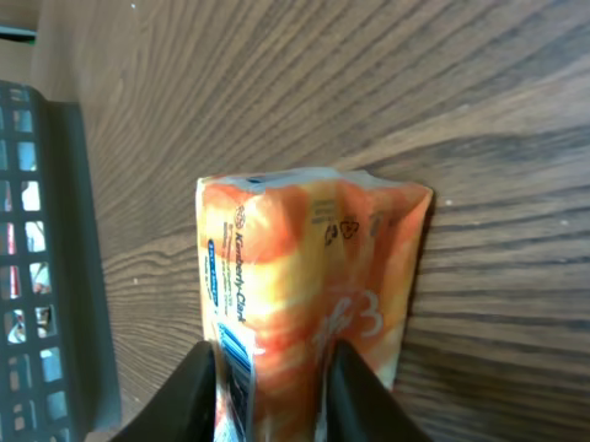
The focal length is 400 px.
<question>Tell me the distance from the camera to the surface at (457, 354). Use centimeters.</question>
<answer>9.8</answer>
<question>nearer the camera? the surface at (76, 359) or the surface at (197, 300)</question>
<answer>surface at (197, 300)</answer>
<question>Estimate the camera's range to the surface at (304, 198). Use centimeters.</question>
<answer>7.5</answer>
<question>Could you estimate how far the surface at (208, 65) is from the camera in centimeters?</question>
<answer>18.1</answer>
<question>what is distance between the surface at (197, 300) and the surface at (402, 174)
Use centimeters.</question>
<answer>14.2</answer>
